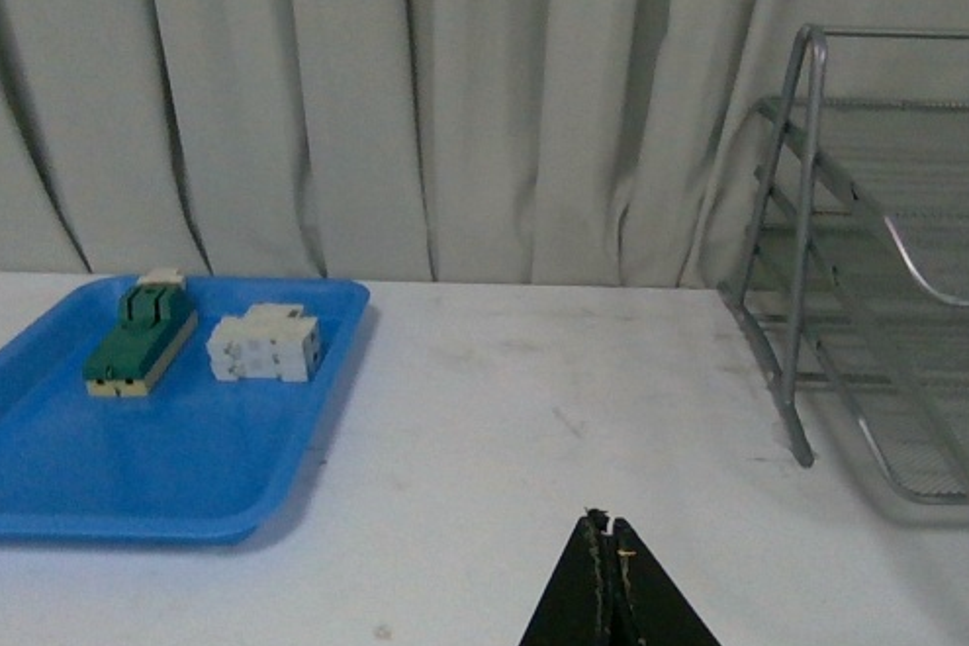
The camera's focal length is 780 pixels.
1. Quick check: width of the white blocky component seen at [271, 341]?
0.082m
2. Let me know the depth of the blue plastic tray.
0.526m
